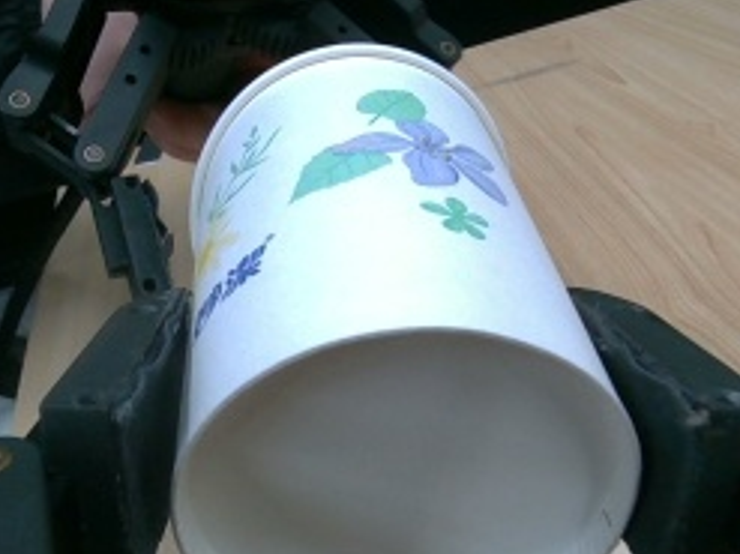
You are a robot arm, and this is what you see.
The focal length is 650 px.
(1) Which lies at a shorter distance from the camera: the point at [390, 519] or the point at [115, 223]?
Solution: The point at [390, 519].
(2) Which lies at a shorter distance from the camera: the point at [313, 450] or the point at [289, 139]?
Solution: The point at [313, 450].
(3) Which lies at a shorter distance from the camera: the point at [639, 462] or the point at [133, 288]?
Solution: The point at [639, 462].
(4) Estimate the distance between the camera and the point at [205, 510].
Solution: Around 0.07 metres.
(5) Q: distance between the point at [133, 288] and the point at [390, 519]?
Solution: Around 0.11 metres.
